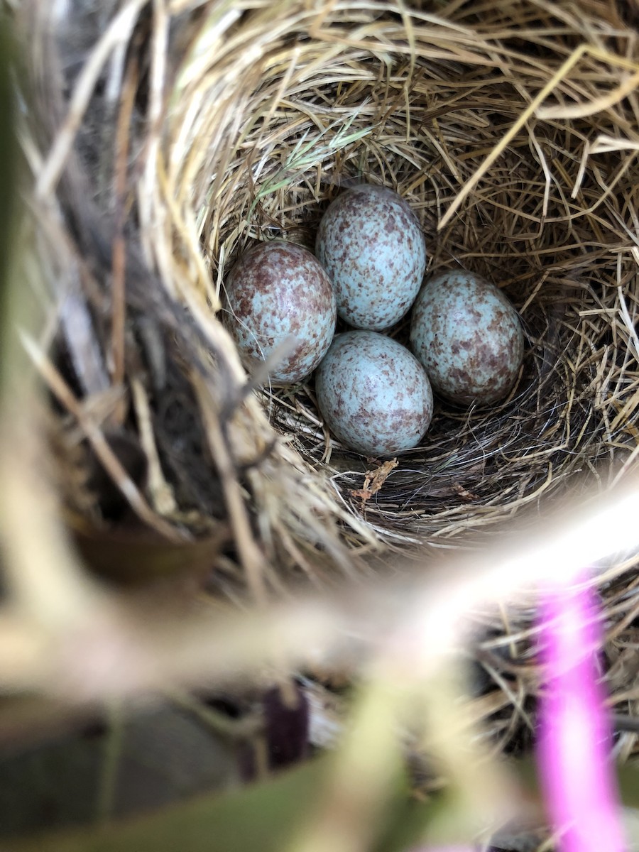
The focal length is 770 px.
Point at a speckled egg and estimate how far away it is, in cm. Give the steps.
Pixel: (280, 307)
Edge pixels: (267, 243), (295, 380)
Size in pixels = √((295 − 267)² + (380 − 243)²) = 140 px
True size ≈ 2.1 cm
Distance = focal length × true size ÷ size in pixels = 770 × 2.1 ÷ 140 = 11.6 cm
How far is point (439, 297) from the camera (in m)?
0.125
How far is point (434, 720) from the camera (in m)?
0.073
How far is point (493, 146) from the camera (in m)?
0.117
